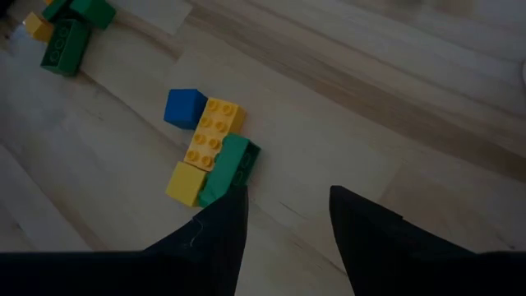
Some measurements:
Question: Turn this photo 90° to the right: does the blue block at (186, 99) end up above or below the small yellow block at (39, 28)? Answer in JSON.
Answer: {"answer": "below"}

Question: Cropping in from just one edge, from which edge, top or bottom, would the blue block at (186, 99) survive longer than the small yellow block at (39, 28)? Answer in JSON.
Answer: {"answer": "top"}

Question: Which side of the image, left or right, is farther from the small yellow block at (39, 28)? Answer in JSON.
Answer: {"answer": "right"}

